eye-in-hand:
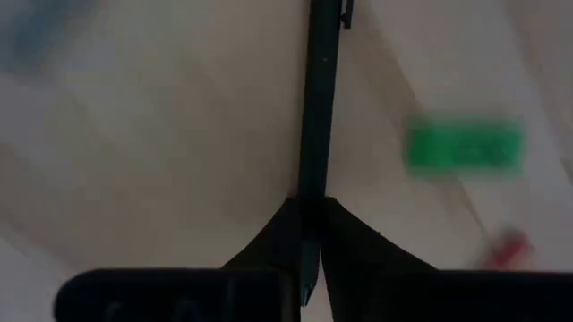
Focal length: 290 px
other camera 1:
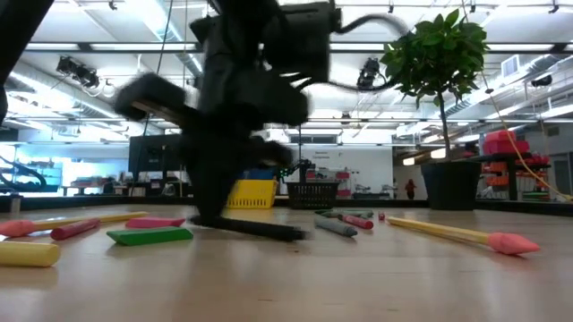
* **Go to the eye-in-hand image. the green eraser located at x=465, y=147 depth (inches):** 5
